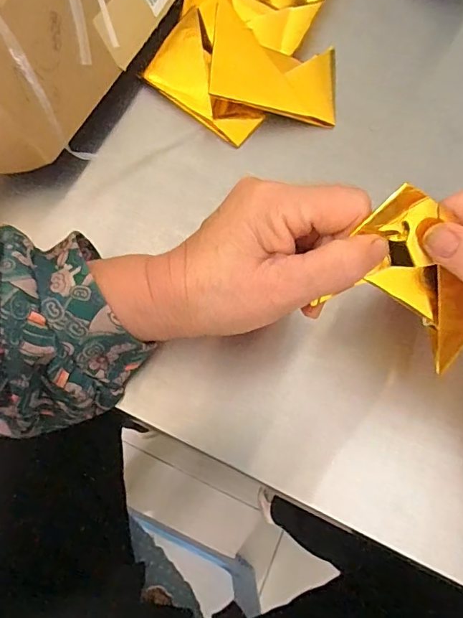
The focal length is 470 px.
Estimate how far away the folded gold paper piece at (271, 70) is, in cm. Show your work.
Endpoints: (212, 48), (335, 85)
Real size: about 9.6 cm
Apparent size = sqrt((335 - 212)^2 + (85 - 48)^2) = 128 px
Depth = focal length * real size / apparent size = 470 * 9.6 / 128 = 35.2 cm
